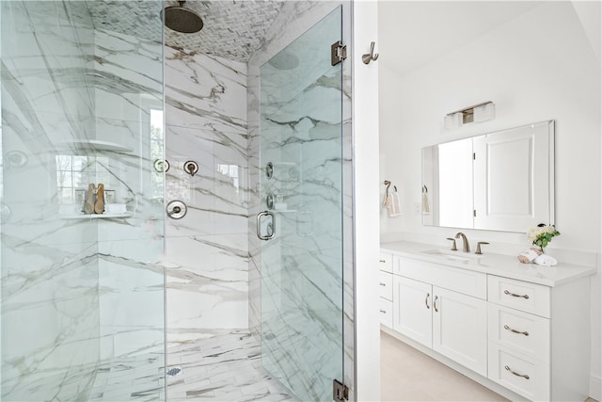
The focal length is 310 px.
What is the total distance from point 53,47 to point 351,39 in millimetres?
1177

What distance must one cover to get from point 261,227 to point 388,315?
4.72 ft

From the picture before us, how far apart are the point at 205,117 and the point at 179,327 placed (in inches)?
69.2

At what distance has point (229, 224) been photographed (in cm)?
272

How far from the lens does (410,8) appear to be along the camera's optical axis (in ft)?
7.78

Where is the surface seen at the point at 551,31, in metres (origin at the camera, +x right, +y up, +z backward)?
(1.75, 1.18, -2.15)

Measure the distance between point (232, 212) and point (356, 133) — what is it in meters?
1.58

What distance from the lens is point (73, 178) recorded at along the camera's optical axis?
3.59 ft

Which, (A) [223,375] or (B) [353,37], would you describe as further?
(A) [223,375]

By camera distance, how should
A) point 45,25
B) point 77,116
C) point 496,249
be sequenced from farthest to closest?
point 496,249 > point 77,116 > point 45,25

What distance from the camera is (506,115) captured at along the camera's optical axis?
2430 mm

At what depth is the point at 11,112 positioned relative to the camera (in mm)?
704

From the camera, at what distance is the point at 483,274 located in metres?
2.01

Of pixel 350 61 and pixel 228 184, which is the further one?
pixel 228 184

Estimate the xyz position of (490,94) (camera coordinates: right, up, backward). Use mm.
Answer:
(1560, 875, -2533)

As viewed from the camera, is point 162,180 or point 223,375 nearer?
point 162,180

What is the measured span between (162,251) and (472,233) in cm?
249

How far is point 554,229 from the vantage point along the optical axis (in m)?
2.11

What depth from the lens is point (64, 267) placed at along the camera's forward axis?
1.03m

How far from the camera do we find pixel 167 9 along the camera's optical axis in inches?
77.2

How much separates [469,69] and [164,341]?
304 centimetres

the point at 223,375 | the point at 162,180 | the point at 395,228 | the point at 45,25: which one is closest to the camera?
the point at 45,25

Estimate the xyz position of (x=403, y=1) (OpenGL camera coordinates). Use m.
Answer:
(0.77, 1.49, -2.30)
